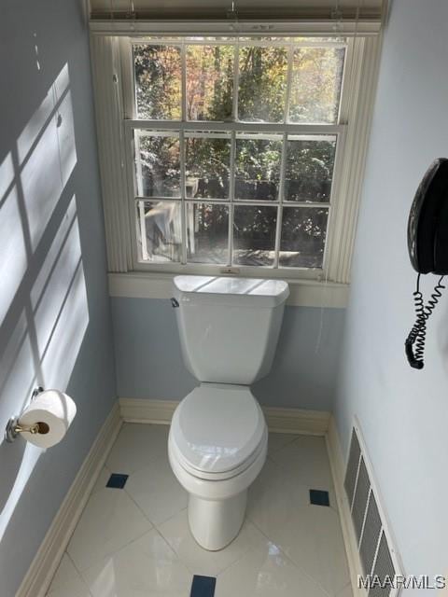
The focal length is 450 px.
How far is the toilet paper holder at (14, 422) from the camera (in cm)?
128.1
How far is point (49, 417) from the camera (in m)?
1.297
